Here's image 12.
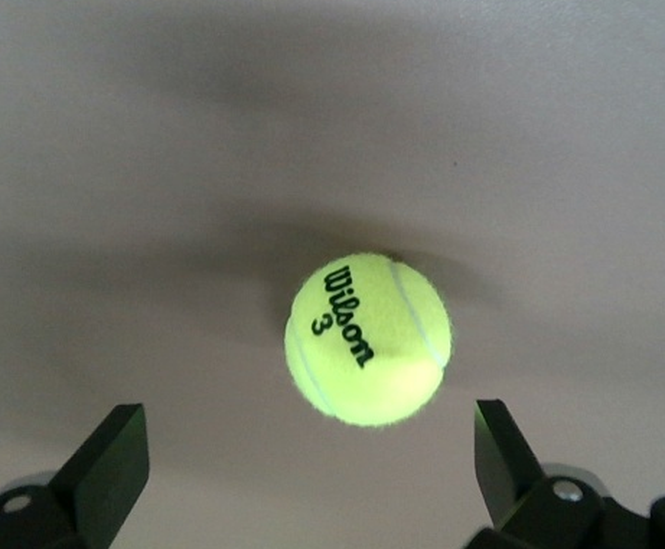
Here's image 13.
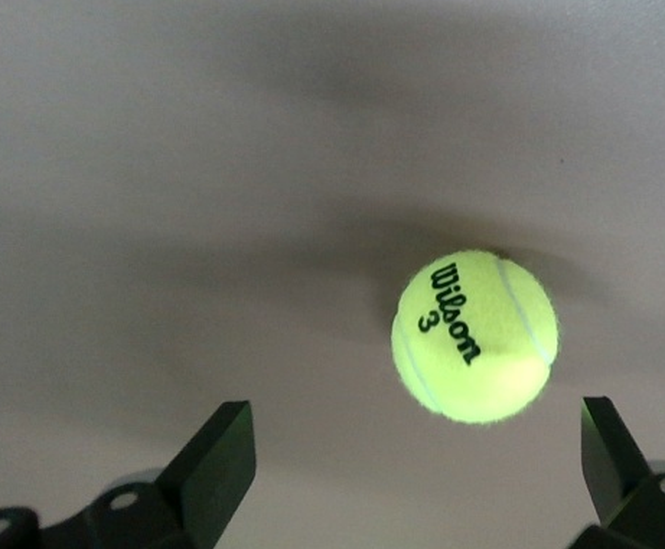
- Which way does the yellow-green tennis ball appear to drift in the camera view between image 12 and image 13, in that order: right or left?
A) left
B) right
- B
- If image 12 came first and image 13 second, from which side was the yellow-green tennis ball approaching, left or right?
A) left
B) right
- A
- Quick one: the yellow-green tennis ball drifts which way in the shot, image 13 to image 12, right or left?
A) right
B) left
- B
